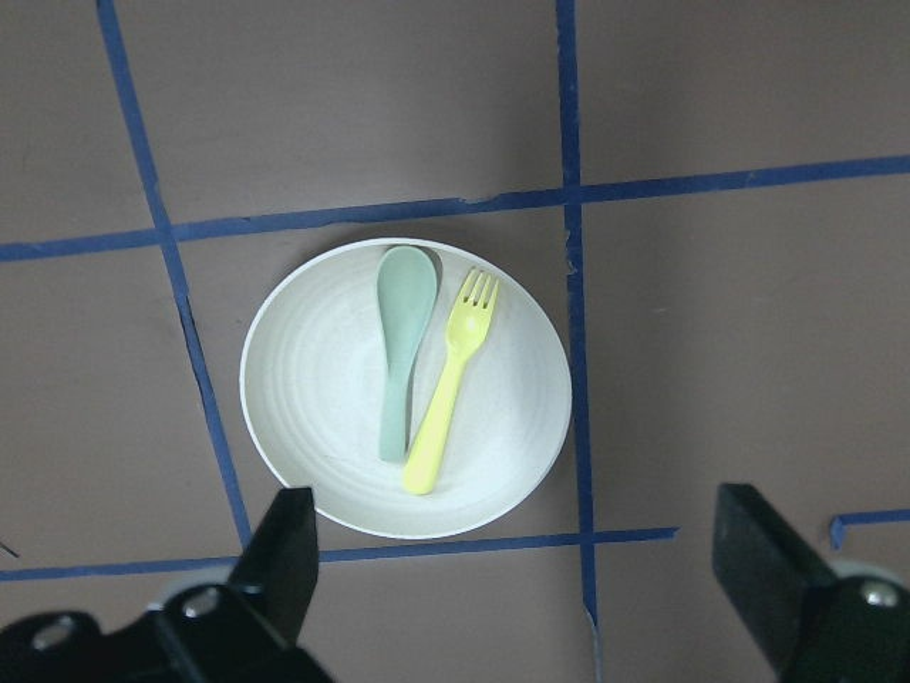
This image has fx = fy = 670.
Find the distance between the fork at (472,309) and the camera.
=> Roughly 38.8 cm.
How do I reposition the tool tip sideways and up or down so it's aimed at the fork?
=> Left 1.3 cm, up 0.8 cm.
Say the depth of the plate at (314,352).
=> Roughly 41.0 cm.
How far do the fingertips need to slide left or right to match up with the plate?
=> Left 11.1 cm.
